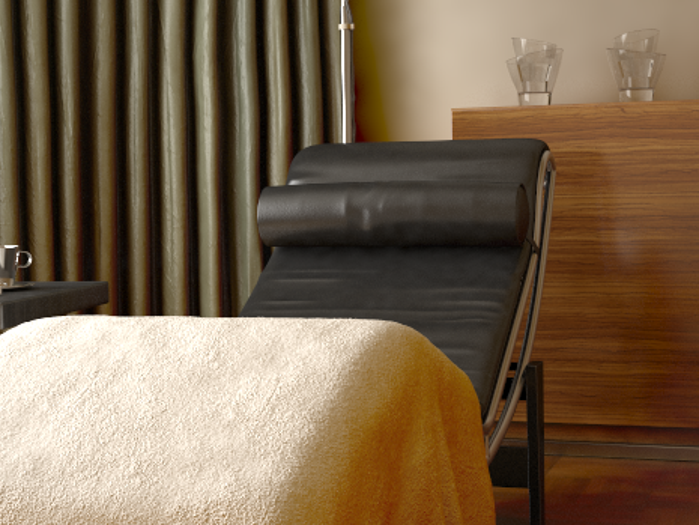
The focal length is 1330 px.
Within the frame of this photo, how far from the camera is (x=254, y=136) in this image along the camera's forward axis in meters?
3.63

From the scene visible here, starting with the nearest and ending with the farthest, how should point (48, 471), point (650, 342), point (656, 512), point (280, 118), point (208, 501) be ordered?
point (208, 501) → point (48, 471) → point (656, 512) → point (650, 342) → point (280, 118)

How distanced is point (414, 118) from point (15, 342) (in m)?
2.24

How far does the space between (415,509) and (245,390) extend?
0.94 ft

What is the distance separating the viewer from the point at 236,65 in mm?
3642

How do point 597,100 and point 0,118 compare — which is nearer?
point 0,118

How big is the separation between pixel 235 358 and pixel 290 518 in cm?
35

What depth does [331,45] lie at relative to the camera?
374 cm

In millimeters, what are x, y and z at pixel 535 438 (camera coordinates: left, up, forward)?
(-368, -347, 2626)

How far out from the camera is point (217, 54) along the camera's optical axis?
3673mm

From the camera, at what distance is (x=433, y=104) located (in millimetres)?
3905

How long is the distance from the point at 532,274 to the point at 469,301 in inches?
7.5

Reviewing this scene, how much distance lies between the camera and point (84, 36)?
138 inches

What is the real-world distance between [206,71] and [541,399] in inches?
56.9

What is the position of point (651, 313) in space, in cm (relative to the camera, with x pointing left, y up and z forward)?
(-75, -13, 331)

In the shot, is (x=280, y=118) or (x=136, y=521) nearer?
(x=136, y=521)

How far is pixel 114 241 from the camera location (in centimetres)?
355

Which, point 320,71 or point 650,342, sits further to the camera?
point 320,71

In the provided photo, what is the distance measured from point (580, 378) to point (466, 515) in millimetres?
1426

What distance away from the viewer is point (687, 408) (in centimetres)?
329

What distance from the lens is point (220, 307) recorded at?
11.9ft

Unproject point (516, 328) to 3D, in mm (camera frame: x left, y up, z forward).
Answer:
(-322, -127, 2557)

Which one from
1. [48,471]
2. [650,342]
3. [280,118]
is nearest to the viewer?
[48,471]
